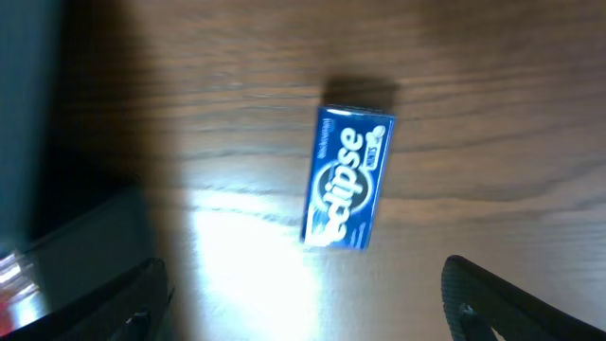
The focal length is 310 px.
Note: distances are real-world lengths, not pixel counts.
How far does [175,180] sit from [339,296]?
13.3cm

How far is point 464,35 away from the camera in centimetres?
15.7

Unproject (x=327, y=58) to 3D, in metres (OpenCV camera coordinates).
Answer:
(0.014, -0.059, 0.164)

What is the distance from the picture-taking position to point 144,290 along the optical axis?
8.2 cm

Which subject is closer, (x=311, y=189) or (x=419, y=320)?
(x=311, y=189)

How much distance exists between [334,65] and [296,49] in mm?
22

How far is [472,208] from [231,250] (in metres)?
0.15

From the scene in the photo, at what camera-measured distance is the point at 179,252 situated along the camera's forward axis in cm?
20.8

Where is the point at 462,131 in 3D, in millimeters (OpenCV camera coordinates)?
(91, -21, 171)

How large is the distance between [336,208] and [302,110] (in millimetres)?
58

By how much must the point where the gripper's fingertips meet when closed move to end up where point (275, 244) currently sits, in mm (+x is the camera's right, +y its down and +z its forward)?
(-16, 15, 106)

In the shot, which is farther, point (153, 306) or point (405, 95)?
point (405, 95)

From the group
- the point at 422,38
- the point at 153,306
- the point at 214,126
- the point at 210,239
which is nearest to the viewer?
the point at 153,306

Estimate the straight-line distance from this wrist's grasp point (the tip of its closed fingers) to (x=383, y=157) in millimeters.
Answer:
85

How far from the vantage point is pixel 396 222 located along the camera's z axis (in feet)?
0.62

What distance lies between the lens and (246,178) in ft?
0.62

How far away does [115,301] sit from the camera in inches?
2.73

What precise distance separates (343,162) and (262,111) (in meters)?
0.06

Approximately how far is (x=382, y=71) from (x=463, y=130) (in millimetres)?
57

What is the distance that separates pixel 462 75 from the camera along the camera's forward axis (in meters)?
0.16

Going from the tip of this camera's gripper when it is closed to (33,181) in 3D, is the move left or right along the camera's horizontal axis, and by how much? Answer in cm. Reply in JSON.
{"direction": "left", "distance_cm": 10.6}

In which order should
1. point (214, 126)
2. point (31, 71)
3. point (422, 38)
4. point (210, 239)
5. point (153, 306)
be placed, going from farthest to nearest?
point (210, 239) → point (214, 126) → point (422, 38) → point (31, 71) → point (153, 306)

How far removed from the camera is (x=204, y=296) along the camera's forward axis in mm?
217

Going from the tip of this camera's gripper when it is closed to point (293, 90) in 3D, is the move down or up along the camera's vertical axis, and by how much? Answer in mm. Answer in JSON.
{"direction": "up", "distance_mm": 79}

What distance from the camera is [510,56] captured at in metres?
0.16

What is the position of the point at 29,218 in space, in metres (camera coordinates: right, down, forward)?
(-0.108, 0.020, 0.122)

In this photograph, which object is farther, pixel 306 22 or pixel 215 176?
pixel 215 176
